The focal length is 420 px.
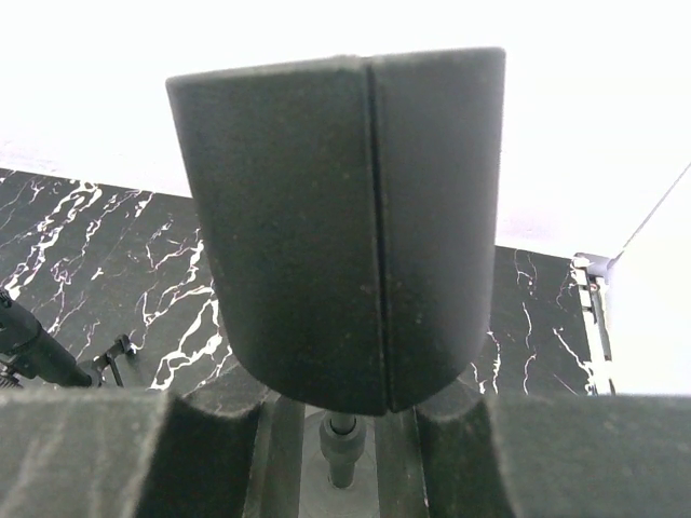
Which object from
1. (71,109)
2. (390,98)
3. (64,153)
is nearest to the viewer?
(390,98)

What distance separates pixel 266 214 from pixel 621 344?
45.8cm

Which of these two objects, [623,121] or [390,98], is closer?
[390,98]

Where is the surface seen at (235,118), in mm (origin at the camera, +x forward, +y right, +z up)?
(64, -17, 22)

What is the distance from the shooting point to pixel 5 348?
0.676 ft

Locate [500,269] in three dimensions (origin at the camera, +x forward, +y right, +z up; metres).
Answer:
(0.464, 0.169, -0.006)

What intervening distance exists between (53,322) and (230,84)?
0.45 m

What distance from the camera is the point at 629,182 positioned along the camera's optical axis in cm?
39.9

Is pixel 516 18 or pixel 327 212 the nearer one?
pixel 327 212

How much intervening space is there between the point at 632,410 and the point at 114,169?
59.0 cm

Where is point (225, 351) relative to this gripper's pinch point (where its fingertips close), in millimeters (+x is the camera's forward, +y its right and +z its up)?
(246, -111, -62)

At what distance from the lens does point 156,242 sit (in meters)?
0.48

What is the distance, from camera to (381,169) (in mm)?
64

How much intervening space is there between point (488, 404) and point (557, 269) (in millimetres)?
483

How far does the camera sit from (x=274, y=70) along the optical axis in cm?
6.0

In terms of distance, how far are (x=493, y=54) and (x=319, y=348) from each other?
5.9 centimetres

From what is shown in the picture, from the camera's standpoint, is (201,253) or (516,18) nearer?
(516,18)

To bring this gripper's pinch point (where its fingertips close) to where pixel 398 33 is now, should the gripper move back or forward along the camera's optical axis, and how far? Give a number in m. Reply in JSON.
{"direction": "forward", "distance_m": 0.197}

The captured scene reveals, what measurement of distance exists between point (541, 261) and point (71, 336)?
19.36 inches

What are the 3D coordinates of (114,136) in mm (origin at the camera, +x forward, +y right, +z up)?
(482, -265, 146)

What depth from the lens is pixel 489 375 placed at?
0.39 m

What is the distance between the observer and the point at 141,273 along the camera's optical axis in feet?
1.47

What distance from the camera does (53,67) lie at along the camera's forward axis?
1.415 ft

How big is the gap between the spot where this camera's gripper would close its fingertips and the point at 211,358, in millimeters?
278

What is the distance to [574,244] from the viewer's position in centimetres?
47.0

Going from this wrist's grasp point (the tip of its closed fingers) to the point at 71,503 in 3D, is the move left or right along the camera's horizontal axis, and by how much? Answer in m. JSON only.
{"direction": "left", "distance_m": 0.017}

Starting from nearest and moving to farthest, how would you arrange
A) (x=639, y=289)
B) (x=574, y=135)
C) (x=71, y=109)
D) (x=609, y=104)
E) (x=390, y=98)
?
(x=390, y=98) → (x=609, y=104) → (x=574, y=135) → (x=639, y=289) → (x=71, y=109)
